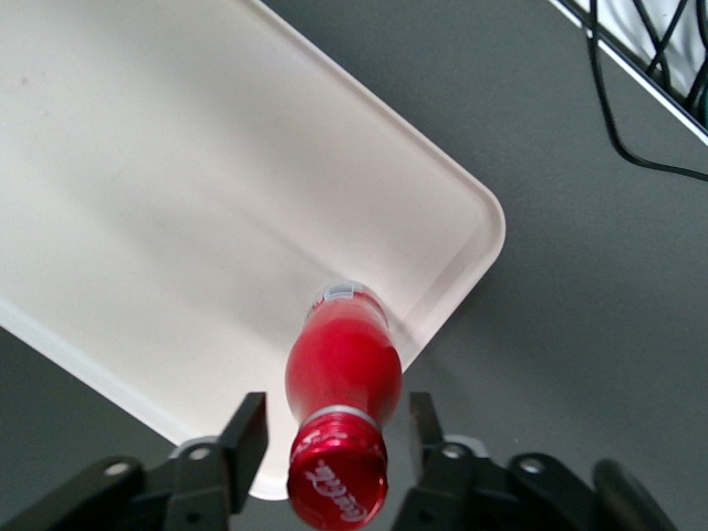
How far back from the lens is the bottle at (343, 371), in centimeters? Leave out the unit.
15.8
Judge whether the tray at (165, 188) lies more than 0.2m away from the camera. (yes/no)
yes
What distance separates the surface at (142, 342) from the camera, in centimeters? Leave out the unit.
28.3
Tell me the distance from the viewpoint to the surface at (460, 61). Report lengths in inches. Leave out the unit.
10.5
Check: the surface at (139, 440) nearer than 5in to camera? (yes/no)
no
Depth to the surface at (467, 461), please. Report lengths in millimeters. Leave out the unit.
100
